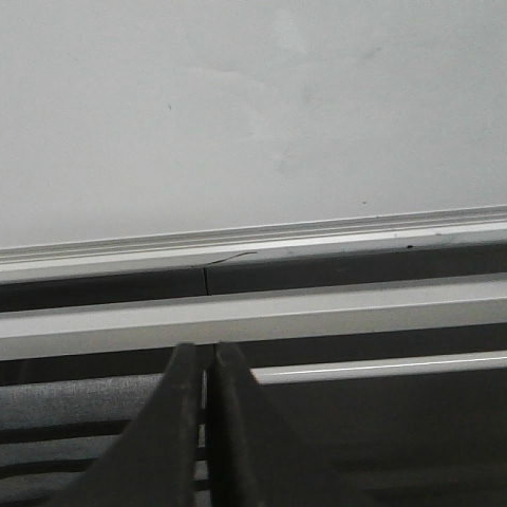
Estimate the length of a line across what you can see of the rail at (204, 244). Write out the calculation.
True size ≈ 1.6 cm
Endpoints: (203, 230), (206, 263)
Size in the image = sqrt((206 - 203)^2 + (263 - 230)^2) = 33 px
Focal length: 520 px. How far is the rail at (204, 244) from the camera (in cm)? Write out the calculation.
Depth = focal length * true size / size in the image = 520 * 1.6 / 33 = 25.2 cm
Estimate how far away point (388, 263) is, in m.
0.24
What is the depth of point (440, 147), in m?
0.22
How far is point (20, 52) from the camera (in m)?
0.20
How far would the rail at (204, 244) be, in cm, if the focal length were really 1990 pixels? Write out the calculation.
Depth = focal length * true size / size in the image = 1990 * 1.6 / 33 = 96.5 cm
